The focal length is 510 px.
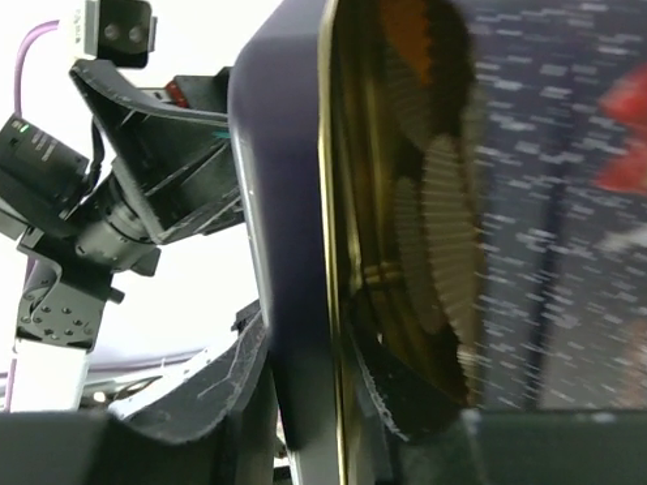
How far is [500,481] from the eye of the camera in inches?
1.53

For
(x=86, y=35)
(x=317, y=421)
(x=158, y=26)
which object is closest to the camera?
(x=317, y=421)

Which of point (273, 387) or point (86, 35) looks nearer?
point (273, 387)

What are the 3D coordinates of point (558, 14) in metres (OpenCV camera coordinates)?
(0.030, -0.029, 0.064)

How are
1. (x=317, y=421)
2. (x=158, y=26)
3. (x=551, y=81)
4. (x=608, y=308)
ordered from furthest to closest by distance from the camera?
(x=158, y=26)
(x=317, y=421)
(x=608, y=308)
(x=551, y=81)

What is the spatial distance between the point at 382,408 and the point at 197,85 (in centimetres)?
29.9

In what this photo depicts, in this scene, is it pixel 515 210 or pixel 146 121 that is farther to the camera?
pixel 146 121

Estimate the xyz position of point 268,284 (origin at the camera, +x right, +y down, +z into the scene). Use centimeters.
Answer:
(-1.1, 0.8, 10.0)

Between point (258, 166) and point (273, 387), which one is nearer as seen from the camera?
point (258, 166)

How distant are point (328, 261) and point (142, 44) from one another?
0.940 ft

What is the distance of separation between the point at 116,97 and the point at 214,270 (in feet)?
1.825

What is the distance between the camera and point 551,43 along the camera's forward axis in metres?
0.064

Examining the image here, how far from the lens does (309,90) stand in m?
0.084

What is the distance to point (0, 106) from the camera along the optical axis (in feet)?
2.091

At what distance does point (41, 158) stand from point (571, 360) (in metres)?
0.332

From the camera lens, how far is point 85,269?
366mm

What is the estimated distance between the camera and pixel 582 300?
84 millimetres

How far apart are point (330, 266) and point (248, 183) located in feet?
0.073

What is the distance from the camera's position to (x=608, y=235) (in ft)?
0.256

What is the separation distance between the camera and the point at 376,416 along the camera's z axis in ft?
0.271

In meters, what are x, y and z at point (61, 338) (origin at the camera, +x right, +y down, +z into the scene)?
(-0.200, 0.073, 0.385)

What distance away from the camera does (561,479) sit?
0.031m
